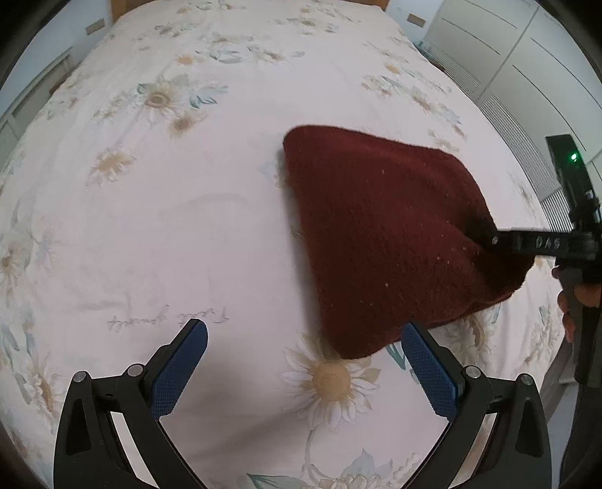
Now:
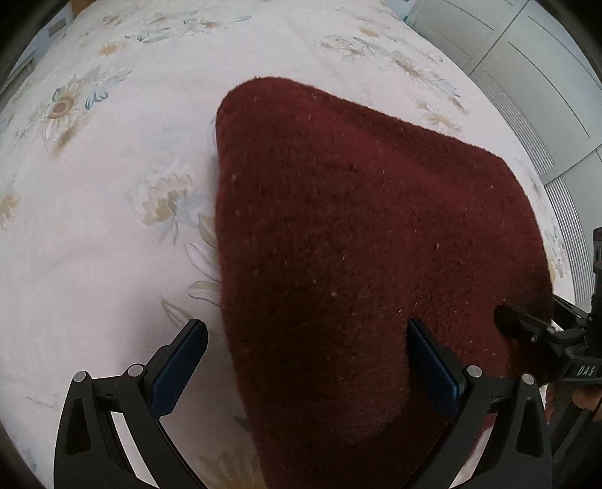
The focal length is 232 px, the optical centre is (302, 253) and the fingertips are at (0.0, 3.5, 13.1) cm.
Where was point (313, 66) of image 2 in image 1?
[359, 105]
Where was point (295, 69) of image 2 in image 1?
[348, 108]
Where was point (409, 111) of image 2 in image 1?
[423, 138]
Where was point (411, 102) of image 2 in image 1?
[424, 132]
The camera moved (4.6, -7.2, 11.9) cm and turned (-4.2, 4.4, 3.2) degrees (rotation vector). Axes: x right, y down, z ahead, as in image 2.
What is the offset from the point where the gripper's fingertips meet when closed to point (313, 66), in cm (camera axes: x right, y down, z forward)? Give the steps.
In image 1: (359, 105)
Lens distortion: too large to triangulate
Depth: about 19.5 cm
Right of the camera: about 1.3 cm
Down from the camera: about -20.9 cm
Offset = (right, down, depth) - fingertips = (1.3, -20.9, 19.5) - (0.0, 3.5, 13.1) = (1.3, -24.4, 6.4) cm
Would the fingertips close on that exact spot? no
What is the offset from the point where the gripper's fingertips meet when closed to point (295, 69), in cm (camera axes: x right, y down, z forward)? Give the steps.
In image 1: (348, 108)
Lens distortion: too large to triangulate
Depth: about 18.5 cm
Right of the camera: about -0.7 cm
Down from the camera: about -19.3 cm
Offset = (right, down, depth) - fingertips = (-0.7, -19.3, 18.5) - (0.0, 3.5, 13.1) = (-0.7, -22.8, 5.4) cm
Would the fingertips close on that exact spot? no
